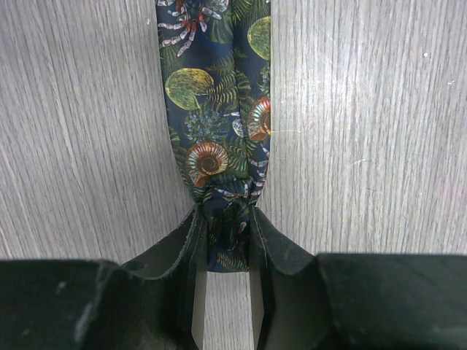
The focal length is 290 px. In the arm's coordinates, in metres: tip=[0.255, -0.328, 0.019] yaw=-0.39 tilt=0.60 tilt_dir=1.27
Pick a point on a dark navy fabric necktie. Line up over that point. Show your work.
Dark navy fabric necktie: at (214, 41)
Spot straight below the gripper: (227, 211)
Error right in the image ≈ -0.005 m
Error up in the image ≈ 0.080 m
Image right, in the arm's axes = (cos(yaw), sin(yaw)) = (cos(-0.39), sin(-0.39)) = (0.925, -0.380)
Image up, in the arm's axes = (-sin(yaw), cos(yaw)) = (0.380, 0.925)
Move = error right × image right + error up × image up = -0.005 × (0.925, -0.380) + 0.080 × (0.380, 0.925) = (0.026, 0.076) m
Target = tip + move = (0.255, -0.328) + (0.026, 0.076) = (0.281, -0.252) m
Length of the move = √(0.026² + 0.076²) = 0.080 m
Lined up to begin with (within 0.02 m)? 0.080 ≥ 0.02, so no
